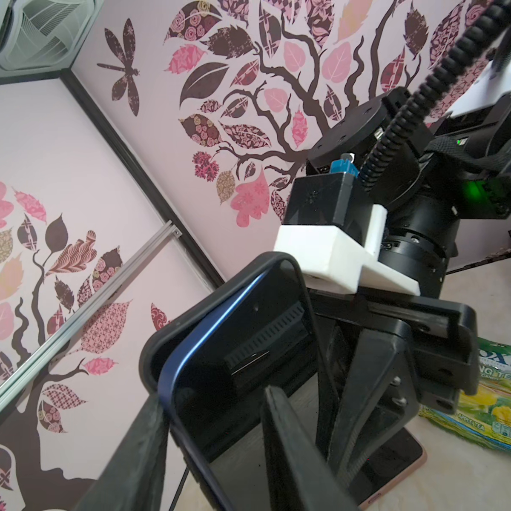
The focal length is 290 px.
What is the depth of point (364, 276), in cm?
14.4
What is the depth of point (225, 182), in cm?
82.9
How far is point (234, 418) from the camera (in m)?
0.103
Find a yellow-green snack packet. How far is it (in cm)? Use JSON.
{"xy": [498, 416], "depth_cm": 36.7}
